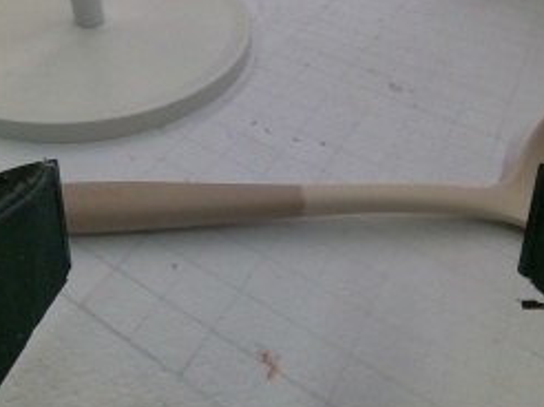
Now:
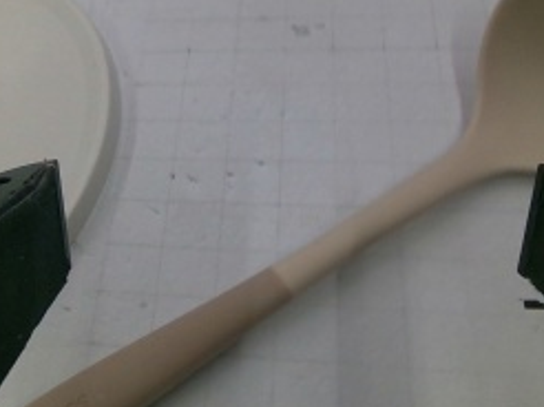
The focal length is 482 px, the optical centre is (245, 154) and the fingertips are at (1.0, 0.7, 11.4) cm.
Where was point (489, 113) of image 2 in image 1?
[520, 181]
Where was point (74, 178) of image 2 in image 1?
[183, 87]
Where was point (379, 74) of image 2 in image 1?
[442, 133]
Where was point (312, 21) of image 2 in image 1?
[407, 86]
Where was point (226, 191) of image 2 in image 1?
[287, 147]
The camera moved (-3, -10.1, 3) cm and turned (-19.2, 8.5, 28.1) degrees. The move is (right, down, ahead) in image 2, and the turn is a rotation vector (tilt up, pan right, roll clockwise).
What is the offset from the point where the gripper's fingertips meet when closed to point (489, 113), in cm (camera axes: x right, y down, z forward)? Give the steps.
In image 1: (520, 181)
Lens distortion: small
With the camera's turn undone = (520, 181) rotated by (19.2, -8.5, -28.1) degrees = (393, -94)
Shift in y = -94 - 113 = -207 px
Pixels from centre = -94 - 154 = -248 px
Depth = (focal length * move down - pixels from centre * move ahead) / shift = (482 * (-10.1) - (-248) * 3) / (-207) = (-4868.2 - (-744)) / (-207) = -4124.2 / (-207) = 19.9 cm
Right of the camera = (x - centre x) * depth / focal length = (489 - 245) * 19.9 / 482 = 10.1 cm
Down from the camera = (y - centre y) * depth / focal length = (113 - 154) * 19.9 / 482 = -1.7 cm
Offset = (right, down, depth) - fingertips = (10.1, -1.7, 19.9) - (1.0, 0.7, 11.4) = (9.1, -2.4, 8.5) cm
Between the fingers? no
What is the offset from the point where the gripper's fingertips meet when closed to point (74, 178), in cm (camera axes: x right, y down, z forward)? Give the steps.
In image 1: (183, 87)
Lens distortion: small
With the camera's turn undone = (183, 87) rotated by (19.2, -8.5, -28.1) degrees = (30, -28)
Shift in y = -28 - 178 = -206 px
Pixels from centre = -28 - 154 = -182 px
Depth = (focal length * move down - pixels from centre * move ahead) / shift = (482 * (-10.1) - (-182) * 3) / (-206) = (-4868.2 - (-546)) / (-206) = -4322.2 / (-206) = 21.0 cm
Right of the camera = (x - centre x) * depth / focal length = (74 - 245) * 21.0 / 482 = -7.5 cm
Down from the camera = (y - centre y) * depth / focal length = (178 - 154) * 21.0 / 482 = 1.0 cm
Offset = (right, down, depth) - fingertips = (-7.5, 1.0, 21.0) - (1.0, 0.7, 11.4) = (-8.5, 0.3, 9.6) cm
Between the fingers? no
